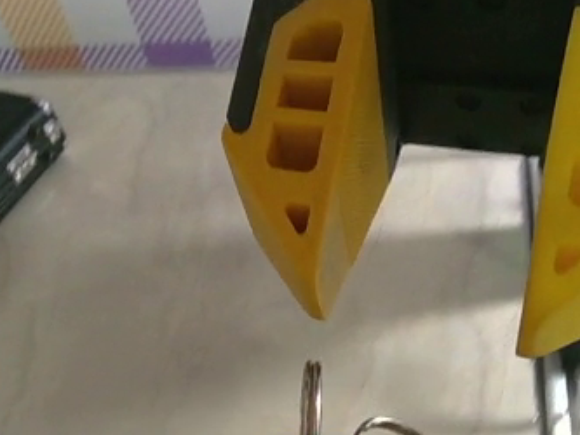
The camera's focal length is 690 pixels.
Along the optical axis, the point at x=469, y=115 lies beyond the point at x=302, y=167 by 38 mm.
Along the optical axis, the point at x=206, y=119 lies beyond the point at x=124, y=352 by 177 mm.
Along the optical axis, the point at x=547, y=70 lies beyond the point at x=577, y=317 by 48 mm.
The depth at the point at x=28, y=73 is 819 mm.
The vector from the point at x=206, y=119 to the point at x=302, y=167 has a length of 570 mm.
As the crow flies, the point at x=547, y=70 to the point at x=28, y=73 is 768 mm.
